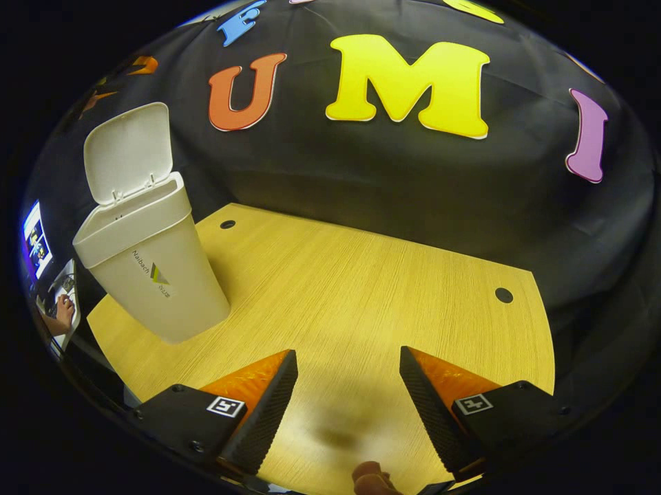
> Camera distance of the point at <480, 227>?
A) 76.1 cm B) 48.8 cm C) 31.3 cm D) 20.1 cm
B
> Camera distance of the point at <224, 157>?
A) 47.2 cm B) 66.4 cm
B
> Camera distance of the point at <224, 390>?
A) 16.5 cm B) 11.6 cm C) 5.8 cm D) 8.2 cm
D
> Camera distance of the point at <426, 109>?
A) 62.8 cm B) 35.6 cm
B
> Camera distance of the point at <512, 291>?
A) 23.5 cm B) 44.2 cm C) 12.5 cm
B
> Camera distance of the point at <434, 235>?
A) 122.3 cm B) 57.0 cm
B
